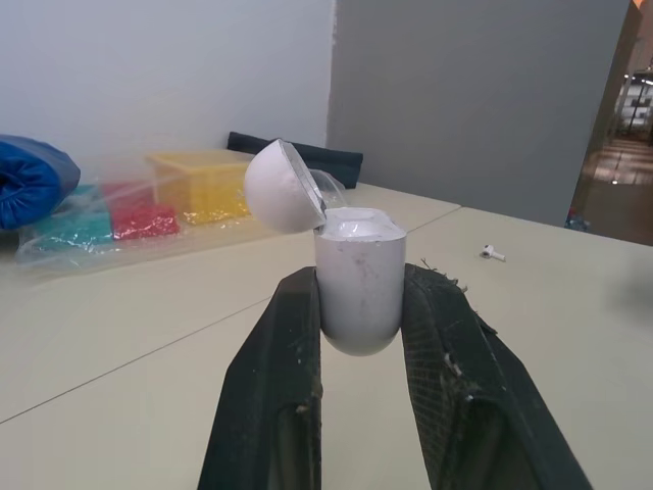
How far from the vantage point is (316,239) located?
0.286 ft

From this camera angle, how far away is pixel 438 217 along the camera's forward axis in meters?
0.68

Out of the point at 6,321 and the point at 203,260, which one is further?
the point at 203,260

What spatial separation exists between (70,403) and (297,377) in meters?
0.23

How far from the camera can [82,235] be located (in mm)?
427

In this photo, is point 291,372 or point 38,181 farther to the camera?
point 38,181

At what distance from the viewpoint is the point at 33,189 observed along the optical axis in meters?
0.40

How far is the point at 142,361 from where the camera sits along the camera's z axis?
0.864 feet

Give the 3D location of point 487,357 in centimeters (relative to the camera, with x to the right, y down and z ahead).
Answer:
(2.6, 1.8, 6.3)

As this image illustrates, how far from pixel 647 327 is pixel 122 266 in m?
0.49

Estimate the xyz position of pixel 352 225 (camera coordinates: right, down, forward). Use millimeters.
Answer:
(5, -4, 85)

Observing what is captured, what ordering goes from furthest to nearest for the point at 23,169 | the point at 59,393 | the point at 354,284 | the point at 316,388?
the point at 23,169, the point at 59,393, the point at 354,284, the point at 316,388

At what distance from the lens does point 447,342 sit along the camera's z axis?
65 mm

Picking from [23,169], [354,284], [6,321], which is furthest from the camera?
[23,169]

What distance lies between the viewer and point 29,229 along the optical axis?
1.345ft

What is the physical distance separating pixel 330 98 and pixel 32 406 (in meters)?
0.90

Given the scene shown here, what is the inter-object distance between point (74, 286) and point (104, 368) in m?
0.13

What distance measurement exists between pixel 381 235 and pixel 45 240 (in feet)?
1.48

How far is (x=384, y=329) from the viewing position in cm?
8.6

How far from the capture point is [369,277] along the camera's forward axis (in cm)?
8.2

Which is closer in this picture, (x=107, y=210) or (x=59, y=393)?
(x=59, y=393)

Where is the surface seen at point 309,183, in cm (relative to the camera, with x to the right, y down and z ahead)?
(-0.4, -1.4, 8.8)

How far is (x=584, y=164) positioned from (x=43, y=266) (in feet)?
2.91
